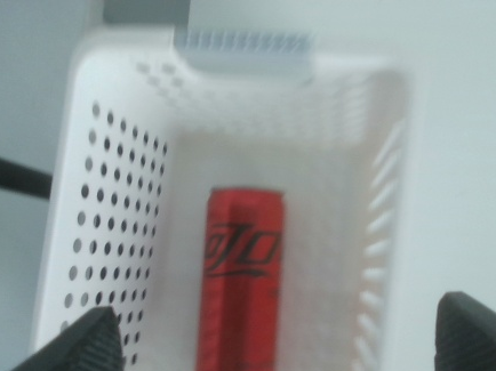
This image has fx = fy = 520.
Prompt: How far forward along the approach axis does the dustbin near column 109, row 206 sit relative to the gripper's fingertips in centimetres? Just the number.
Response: 18

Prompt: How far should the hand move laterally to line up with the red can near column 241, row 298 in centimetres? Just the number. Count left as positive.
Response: +2

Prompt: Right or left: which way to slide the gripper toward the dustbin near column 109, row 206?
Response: left

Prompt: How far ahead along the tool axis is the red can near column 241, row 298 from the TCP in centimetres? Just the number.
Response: 17

